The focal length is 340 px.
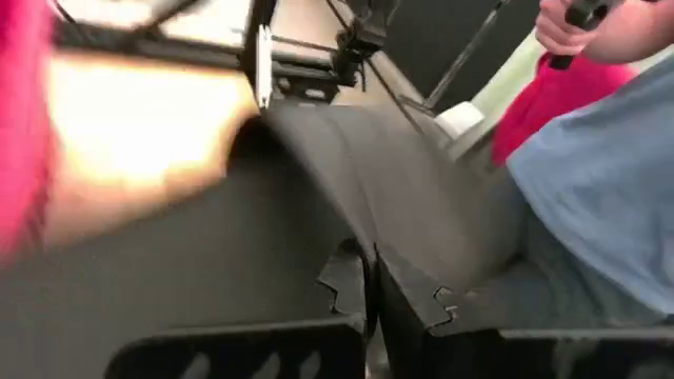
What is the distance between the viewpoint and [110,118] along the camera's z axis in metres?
0.533

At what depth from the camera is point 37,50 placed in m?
0.288

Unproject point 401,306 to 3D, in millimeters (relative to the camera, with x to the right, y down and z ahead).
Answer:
(13, 24, 70)

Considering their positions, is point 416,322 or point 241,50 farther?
point 241,50

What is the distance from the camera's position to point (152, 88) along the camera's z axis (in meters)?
0.612

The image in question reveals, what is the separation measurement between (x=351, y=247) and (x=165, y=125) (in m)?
0.582

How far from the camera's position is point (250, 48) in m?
0.725

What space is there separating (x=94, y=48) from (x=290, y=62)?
378 millimetres

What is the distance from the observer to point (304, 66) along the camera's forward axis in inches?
32.13

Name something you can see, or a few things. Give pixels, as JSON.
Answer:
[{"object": "slide", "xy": [390, 180]}]

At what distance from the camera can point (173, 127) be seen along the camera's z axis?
0.585 meters

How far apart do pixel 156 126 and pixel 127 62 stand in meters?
0.161

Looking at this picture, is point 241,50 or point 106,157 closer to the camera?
point 106,157

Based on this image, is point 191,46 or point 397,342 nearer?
point 397,342

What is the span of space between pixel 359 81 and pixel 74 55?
2.064ft

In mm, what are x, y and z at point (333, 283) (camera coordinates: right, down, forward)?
(-1, 20, 74)

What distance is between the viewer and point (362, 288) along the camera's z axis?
0.074m

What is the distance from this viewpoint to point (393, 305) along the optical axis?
77mm
